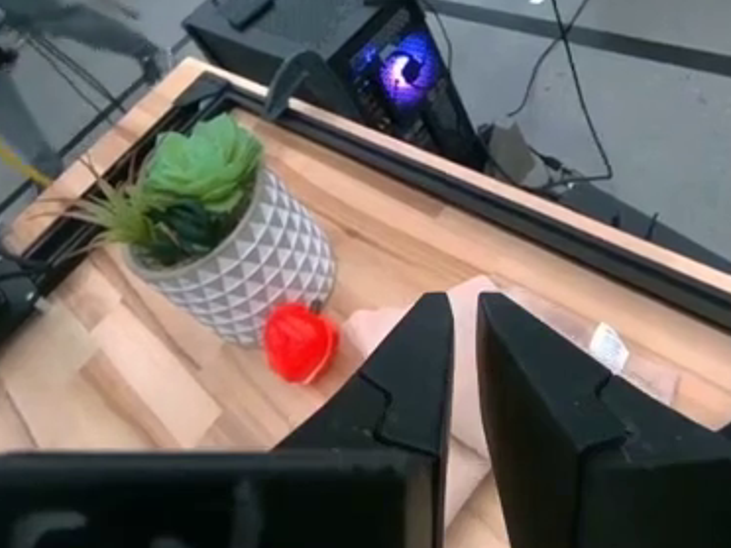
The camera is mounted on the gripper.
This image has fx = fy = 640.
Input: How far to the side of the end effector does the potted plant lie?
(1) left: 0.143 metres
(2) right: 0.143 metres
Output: (1)
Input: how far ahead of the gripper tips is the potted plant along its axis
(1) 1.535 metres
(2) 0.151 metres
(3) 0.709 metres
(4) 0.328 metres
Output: (4)
